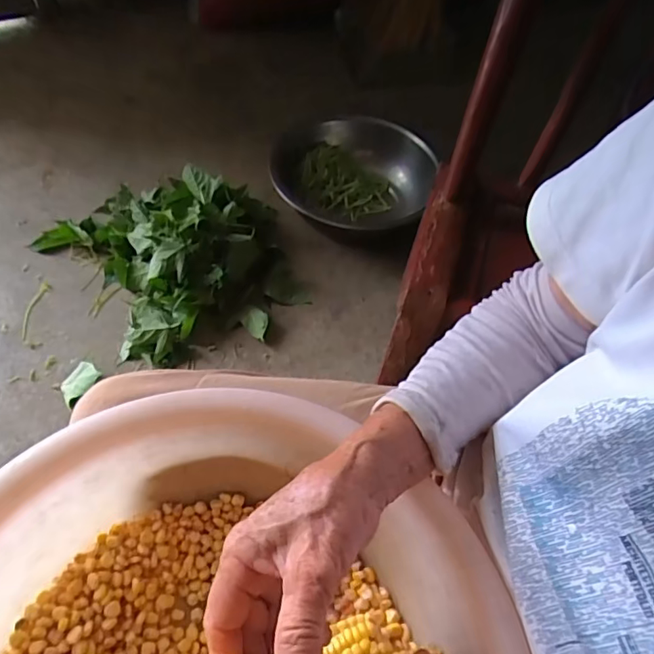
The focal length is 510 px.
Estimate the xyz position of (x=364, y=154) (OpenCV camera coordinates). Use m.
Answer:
(0.082, -0.379, 1.121)

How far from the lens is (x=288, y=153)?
1060 mm

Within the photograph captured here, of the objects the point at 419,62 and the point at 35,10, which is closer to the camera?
the point at 419,62

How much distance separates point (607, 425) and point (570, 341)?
129mm

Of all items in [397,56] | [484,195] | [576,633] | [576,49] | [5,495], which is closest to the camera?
[576,633]

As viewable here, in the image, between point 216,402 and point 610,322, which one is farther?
point 216,402

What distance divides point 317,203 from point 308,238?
0.075 metres

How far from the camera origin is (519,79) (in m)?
0.552

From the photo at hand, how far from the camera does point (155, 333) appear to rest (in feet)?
2.733

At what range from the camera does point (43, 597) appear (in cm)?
37.2

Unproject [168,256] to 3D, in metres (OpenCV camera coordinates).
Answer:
(-0.264, -0.118, 0.853)

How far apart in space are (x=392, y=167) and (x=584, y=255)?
2.734ft

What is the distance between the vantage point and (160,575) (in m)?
0.403

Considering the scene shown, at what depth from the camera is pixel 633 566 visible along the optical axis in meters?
0.258

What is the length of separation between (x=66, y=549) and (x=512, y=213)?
24.34 inches

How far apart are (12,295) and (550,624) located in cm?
97.2

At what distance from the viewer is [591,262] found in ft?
1.011

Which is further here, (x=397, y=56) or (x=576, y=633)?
(x=397, y=56)

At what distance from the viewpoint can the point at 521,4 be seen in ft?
1.672

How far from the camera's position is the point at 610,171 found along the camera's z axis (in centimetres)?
29.3

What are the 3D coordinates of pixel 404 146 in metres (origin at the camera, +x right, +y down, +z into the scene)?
(0.171, -0.396, 1.120)

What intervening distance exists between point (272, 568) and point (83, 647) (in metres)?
0.196

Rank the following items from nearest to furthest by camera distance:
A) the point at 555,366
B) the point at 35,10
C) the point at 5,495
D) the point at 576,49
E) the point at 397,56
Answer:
the point at 5,495 → the point at 555,366 → the point at 576,49 → the point at 397,56 → the point at 35,10
